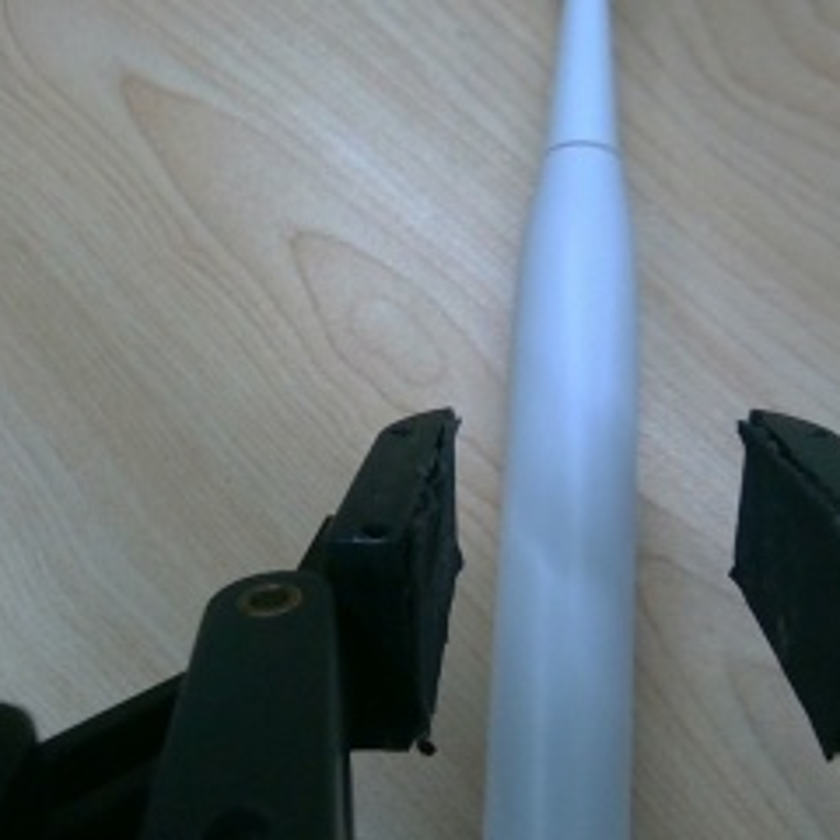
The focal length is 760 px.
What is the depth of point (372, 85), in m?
0.169
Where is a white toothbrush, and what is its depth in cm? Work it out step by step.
Position in the image: (565, 526)
Opposite edges: (512, 418), (635, 424)
Apparent size = √((635 - 512)² + (424 - 418)²) = 123 px
Physical size ≈ 2.3 cm
Distance = focal length × physical size / apparent size = 760 × 2.3 / 123 = 14.2 cm
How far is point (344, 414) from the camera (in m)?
0.157
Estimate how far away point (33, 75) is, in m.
0.171
